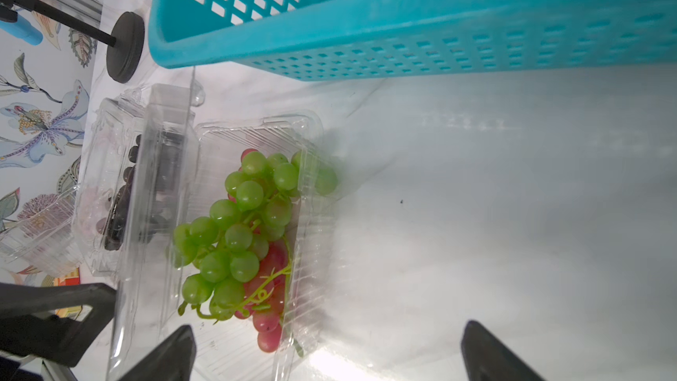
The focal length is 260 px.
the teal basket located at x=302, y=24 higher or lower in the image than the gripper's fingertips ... higher
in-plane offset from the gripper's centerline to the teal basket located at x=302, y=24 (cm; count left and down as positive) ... (0.8, -9.7)
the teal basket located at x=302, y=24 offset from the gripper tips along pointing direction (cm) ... 4.4
